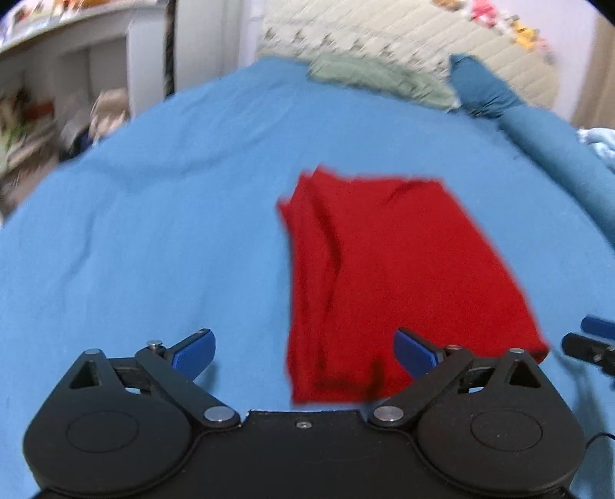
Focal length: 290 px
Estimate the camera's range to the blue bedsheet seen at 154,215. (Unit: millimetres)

249 mm

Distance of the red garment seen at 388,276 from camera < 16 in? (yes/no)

yes

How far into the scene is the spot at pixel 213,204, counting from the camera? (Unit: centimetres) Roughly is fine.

28 cm

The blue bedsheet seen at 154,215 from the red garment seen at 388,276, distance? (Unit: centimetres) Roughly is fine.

22 cm

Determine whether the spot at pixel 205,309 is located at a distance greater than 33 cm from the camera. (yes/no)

no

